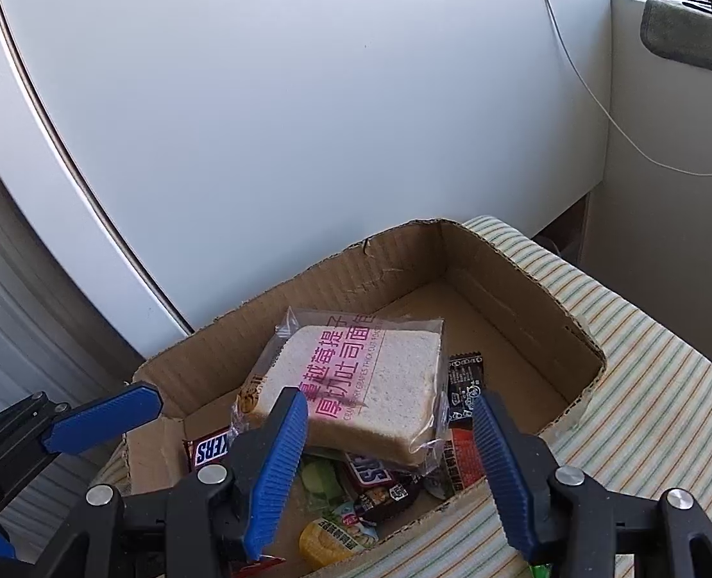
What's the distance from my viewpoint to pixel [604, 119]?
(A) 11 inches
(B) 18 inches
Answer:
B
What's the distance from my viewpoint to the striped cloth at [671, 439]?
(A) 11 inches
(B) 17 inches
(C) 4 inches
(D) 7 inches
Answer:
D
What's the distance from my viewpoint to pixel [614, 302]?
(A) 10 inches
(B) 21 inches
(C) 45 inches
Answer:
A
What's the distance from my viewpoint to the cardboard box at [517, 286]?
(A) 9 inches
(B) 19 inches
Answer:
A
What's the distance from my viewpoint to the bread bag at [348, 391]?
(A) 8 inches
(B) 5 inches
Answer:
A
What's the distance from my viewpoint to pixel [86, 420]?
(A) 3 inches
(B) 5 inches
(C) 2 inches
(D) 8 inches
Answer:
B
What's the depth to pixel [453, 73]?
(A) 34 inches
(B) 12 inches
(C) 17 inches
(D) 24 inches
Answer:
B
